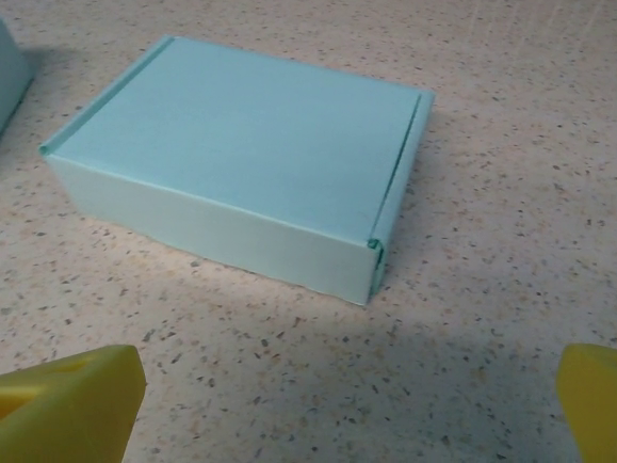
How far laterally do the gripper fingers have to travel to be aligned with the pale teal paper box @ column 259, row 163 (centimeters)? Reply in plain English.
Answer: Just about 3.7 centimetres left.
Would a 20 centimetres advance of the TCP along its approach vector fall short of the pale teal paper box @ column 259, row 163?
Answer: No
